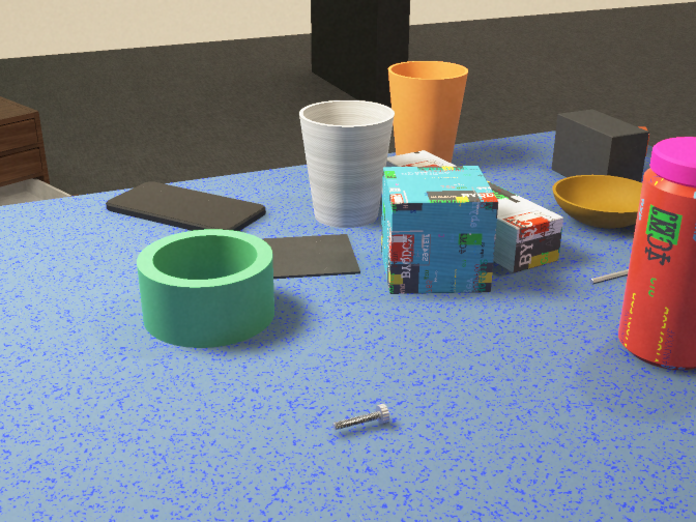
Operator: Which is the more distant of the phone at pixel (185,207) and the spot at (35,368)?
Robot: The phone at pixel (185,207).
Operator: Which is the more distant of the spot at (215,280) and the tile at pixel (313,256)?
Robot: The tile at pixel (313,256).
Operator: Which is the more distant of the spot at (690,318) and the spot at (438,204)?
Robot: The spot at (438,204).
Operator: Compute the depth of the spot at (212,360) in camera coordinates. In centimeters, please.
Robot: Around 59.0 centimeters.
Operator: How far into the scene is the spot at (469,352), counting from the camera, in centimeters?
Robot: Around 60.2 centimeters.
